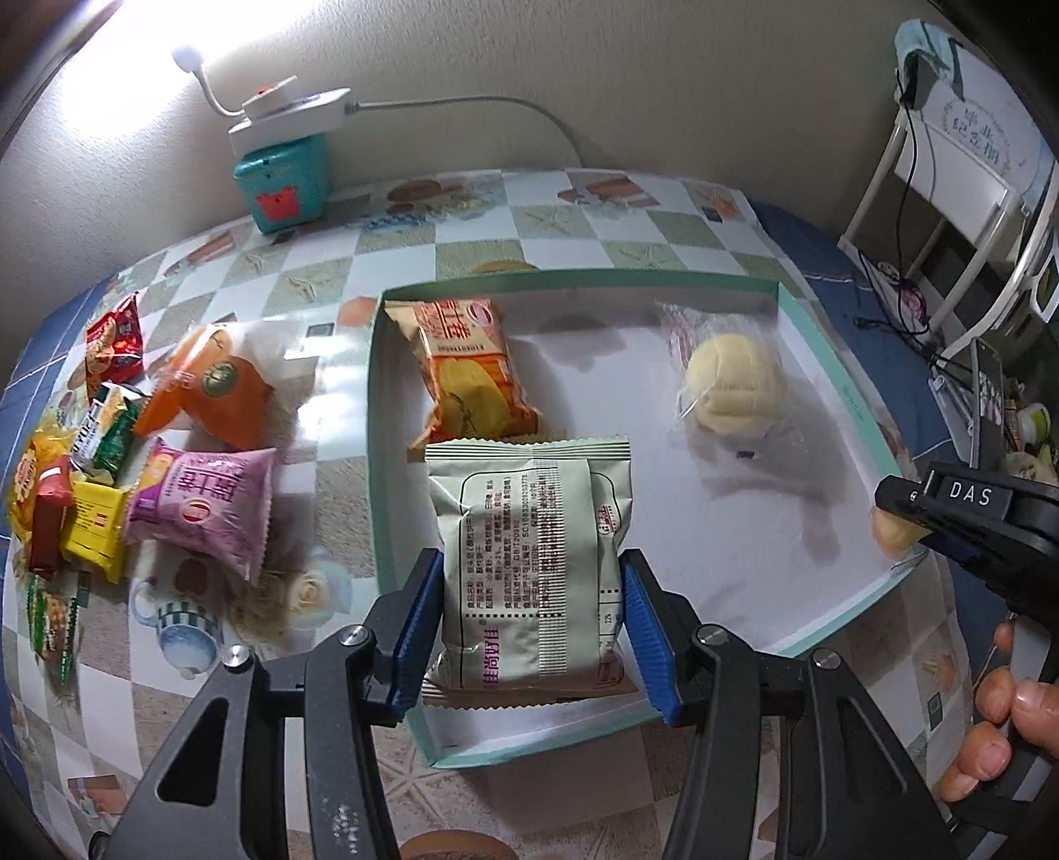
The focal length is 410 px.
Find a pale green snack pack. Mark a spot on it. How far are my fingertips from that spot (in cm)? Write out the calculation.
Where the fingertips would meet: at (526, 560), depth: about 13.1 cm
Pale green snack pack: at (531, 520), depth: about 11.3 cm
Forward = object depth - fingertip depth = 11.3 - 13.1 = -1.8 cm
Right of the fingertips: about 0.1 cm
Down from the fingertips: about -1.6 cm
Straight-line distance = sqrt(forward^2 + right^2 + down^2) = sqrt((-1.8)^2 + 0.1^2 + (-1.6)^2) = 2.4 cm
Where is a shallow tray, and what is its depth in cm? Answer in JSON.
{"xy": [766, 542], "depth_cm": 18.4}
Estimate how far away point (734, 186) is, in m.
0.400
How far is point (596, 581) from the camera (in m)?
0.110
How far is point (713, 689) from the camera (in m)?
0.062
